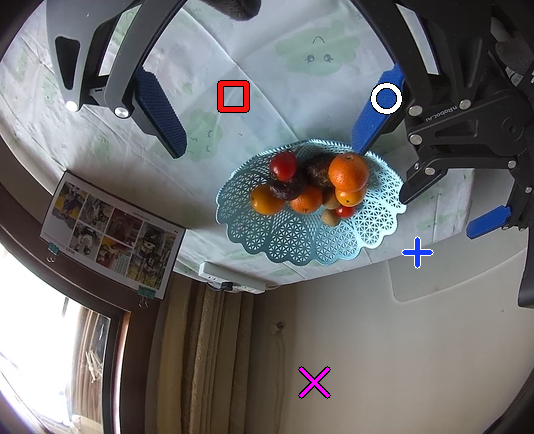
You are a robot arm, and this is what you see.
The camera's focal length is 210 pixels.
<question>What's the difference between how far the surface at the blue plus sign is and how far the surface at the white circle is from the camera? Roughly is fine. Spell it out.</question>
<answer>fifty-two centimetres</answer>
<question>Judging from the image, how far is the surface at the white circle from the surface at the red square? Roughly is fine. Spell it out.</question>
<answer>fifteen centimetres</answer>
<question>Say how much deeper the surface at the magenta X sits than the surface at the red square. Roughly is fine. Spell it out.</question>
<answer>thirty-eight centimetres</answer>
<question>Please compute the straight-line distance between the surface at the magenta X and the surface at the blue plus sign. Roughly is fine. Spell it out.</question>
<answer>sixty centimetres</answer>
